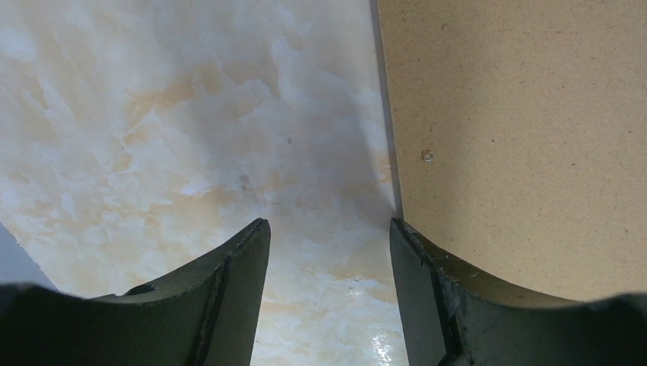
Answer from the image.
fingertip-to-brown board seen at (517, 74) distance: 4 inches
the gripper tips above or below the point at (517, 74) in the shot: below
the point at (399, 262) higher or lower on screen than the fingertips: lower
